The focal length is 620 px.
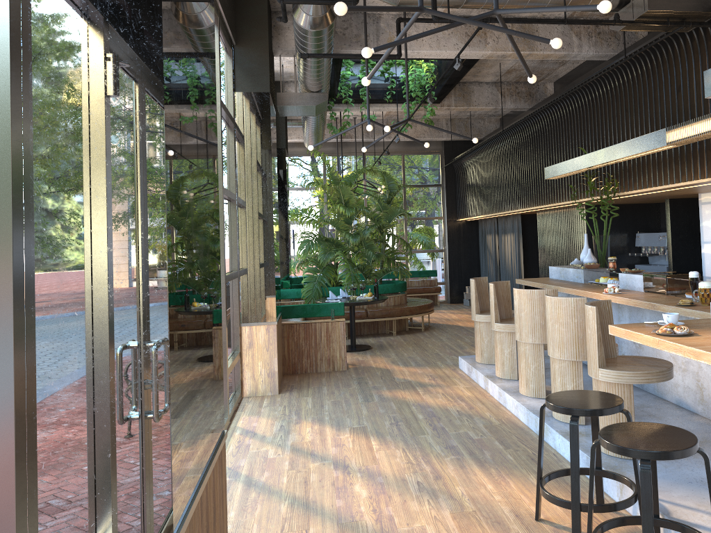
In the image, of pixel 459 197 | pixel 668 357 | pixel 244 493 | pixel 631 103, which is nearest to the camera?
pixel 244 493

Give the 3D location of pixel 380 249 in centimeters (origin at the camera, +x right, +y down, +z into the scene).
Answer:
(49, -34, 1199)

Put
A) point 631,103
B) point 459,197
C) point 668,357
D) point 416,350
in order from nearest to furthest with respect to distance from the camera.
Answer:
point 668,357 → point 631,103 → point 416,350 → point 459,197

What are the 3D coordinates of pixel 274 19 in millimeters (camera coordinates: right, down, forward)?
(-995, -3006, 7414)

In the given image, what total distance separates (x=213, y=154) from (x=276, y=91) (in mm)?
8382

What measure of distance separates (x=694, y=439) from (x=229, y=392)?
4.60m

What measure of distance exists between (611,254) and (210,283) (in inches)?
307

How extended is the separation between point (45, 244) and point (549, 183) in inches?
326

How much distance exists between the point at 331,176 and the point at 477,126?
15.1 feet

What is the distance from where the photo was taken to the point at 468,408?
5.83 metres

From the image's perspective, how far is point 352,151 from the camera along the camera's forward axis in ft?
49.0

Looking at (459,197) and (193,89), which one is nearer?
(193,89)

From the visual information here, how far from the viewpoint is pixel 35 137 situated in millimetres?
1812

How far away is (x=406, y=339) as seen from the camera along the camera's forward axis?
1006 cm

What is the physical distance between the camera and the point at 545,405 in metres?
3.43

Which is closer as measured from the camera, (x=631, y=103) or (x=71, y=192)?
(x=71, y=192)

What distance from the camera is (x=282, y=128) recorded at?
10696mm

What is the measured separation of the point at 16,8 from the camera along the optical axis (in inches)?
69.6

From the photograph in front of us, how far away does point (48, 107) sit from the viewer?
1.81 meters

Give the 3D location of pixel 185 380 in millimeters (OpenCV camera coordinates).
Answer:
(-538, 360, 2069)

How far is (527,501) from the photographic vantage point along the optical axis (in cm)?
377

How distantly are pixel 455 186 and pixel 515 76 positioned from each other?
466 cm

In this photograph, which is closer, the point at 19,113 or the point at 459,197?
the point at 19,113
